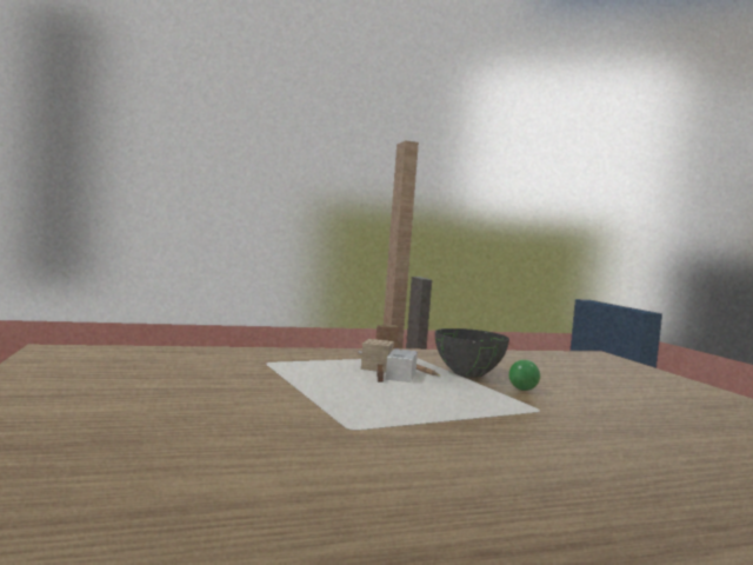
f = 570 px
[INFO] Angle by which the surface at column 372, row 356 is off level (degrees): 90°
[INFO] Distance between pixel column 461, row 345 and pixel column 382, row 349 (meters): 0.125 m
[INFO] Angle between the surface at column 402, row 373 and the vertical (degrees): 0°
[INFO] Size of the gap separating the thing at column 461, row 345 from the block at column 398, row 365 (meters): 0.035 m
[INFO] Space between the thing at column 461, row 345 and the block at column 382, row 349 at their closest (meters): 0.069 m
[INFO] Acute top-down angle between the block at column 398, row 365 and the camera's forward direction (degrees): 10°
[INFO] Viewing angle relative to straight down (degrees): 86°
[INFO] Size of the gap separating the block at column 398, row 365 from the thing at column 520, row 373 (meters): 0.144 m
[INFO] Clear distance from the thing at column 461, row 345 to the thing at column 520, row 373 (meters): 0.032 m
